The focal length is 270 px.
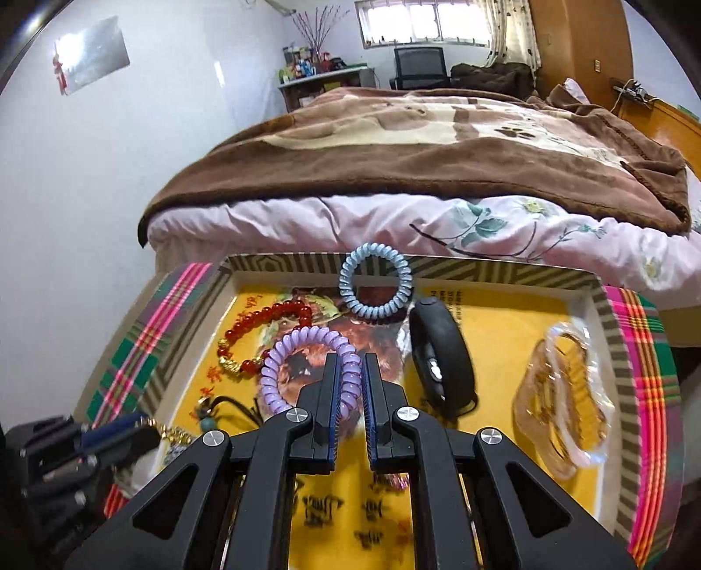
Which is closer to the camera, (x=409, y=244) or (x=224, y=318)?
(x=224, y=318)

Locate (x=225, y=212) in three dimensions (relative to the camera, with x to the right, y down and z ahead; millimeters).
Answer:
(-241, -160, 474)

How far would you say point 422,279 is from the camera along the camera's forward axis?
19.8 centimetres

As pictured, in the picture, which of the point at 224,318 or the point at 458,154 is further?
the point at 458,154

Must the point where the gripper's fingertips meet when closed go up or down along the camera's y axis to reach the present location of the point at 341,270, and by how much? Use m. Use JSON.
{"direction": "up", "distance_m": 0.054}

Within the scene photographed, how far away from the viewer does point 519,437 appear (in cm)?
11.8

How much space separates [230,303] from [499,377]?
235mm

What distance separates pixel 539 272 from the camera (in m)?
0.162

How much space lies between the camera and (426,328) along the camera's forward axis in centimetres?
12.3

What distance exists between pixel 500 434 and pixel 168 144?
5.342ft

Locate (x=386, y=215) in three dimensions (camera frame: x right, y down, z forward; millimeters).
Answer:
(56, -116, 383)

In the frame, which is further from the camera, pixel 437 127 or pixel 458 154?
pixel 437 127

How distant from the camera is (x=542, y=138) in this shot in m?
0.570

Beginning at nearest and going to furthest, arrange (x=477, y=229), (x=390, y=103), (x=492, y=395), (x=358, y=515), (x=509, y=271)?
(x=358, y=515) < (x=492, y=395) < (x=509, y=271) < (x=477, y=229) < (x=390, y=103)

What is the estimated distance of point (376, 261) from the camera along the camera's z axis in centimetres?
20.0

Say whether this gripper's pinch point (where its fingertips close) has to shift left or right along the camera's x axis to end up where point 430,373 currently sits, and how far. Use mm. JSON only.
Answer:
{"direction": "right", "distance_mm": 47}

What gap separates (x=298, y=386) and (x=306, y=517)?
3.42 inches

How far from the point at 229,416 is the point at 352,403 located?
0.106 m

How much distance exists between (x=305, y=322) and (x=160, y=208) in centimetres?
58.5

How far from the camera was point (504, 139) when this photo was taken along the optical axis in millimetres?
530

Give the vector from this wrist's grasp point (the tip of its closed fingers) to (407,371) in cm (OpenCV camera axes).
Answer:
(3.6, 1.2, 3.5)

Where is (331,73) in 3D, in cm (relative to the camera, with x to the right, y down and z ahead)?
(-14.1, -178.2, 164.2)

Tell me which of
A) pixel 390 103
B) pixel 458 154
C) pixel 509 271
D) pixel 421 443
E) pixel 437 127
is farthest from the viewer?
pixel 390 103

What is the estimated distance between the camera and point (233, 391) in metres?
0.175

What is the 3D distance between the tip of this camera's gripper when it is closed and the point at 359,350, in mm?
52

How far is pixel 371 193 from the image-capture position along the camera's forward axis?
428mm

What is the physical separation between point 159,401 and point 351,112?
3.219ft
